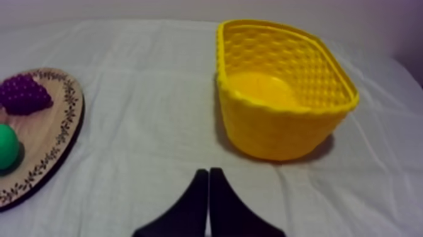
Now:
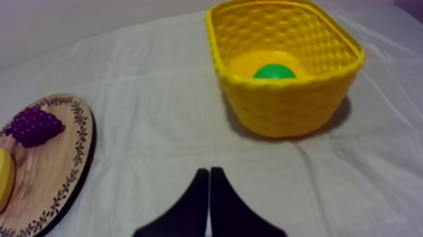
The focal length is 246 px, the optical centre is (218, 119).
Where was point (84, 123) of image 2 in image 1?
[73, 103]
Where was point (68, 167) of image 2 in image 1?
[49, 144]
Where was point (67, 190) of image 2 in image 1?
[44, 167]
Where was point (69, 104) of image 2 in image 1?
[62, 82]
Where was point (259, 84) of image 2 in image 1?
[257, 104]
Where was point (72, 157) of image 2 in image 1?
[56, 135]
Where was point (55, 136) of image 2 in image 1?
[41, 110]
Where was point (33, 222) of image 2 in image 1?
[3, 191]
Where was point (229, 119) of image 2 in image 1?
[217, 132]
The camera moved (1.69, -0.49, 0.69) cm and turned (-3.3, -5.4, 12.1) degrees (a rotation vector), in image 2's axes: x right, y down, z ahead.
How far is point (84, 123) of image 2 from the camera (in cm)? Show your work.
In image 1: (73, 103)
Lens distortion: too large to triangulate
Depth ≈ 33.7 cm
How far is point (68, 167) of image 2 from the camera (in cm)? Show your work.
In image 1: (49, 144)
Lens distortion: too large to triangulate
Depth ≈ 28.9 cm
